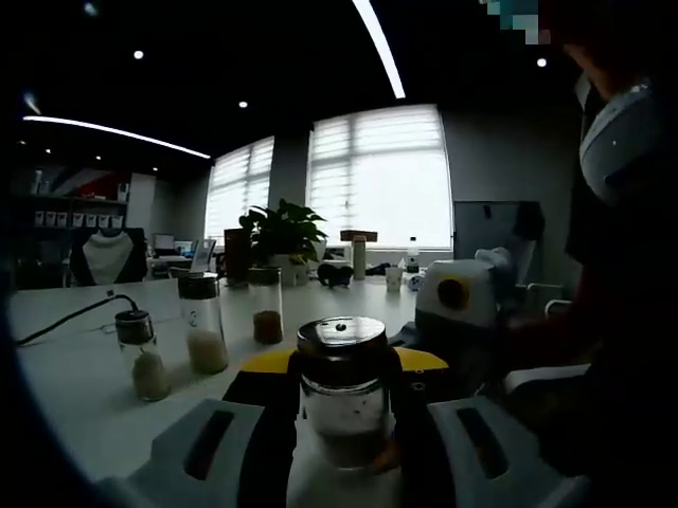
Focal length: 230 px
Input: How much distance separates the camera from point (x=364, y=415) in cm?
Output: Roughly 8.8cm
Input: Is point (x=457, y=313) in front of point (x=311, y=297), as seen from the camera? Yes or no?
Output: Yes
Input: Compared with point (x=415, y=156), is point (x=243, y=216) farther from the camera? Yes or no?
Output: No
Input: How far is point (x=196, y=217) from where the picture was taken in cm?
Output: Roughly 371.1cm
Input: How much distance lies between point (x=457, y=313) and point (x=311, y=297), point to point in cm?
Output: Roughly 59.1cm
